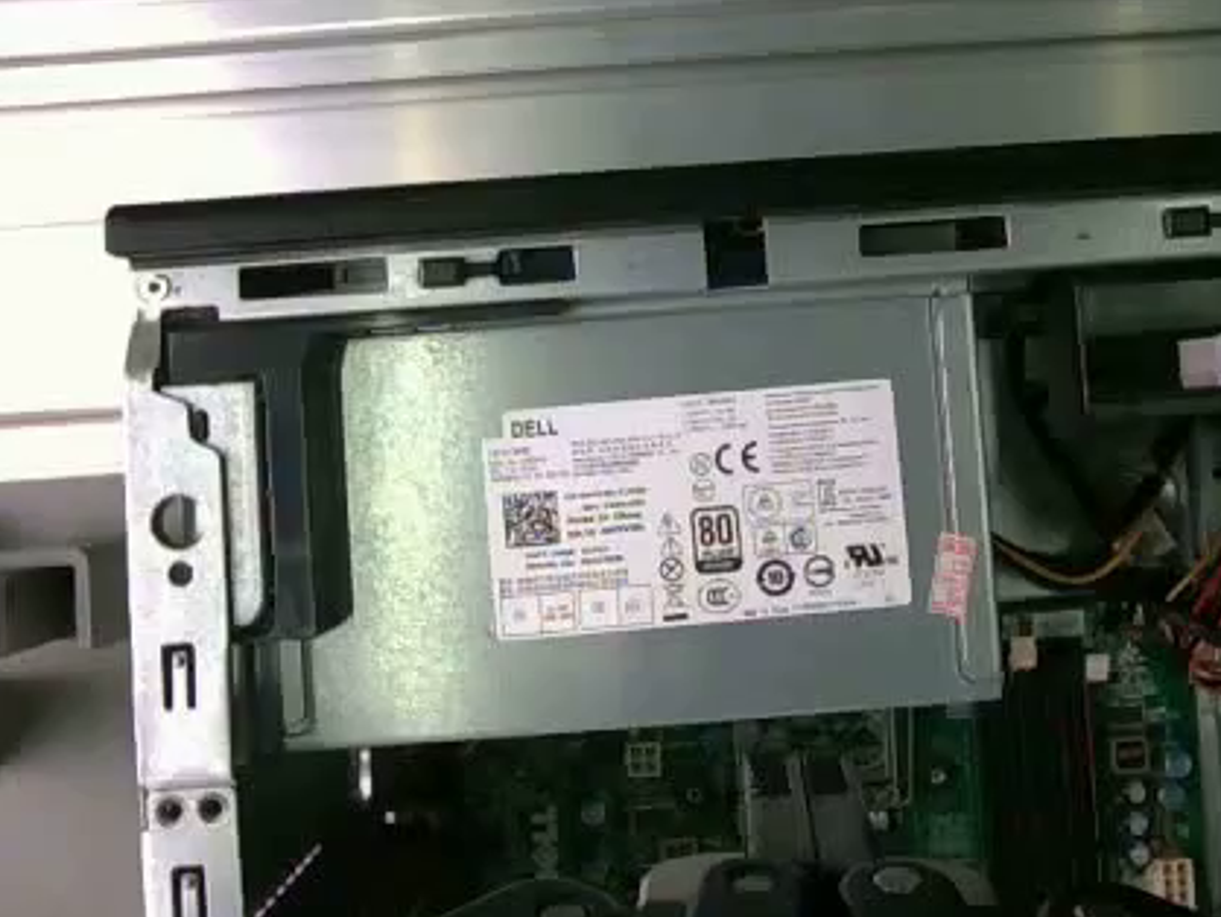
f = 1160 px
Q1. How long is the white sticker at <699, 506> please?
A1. 3.0 in

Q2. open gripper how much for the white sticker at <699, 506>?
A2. 1.7 in

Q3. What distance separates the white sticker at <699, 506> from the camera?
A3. 8.5 in

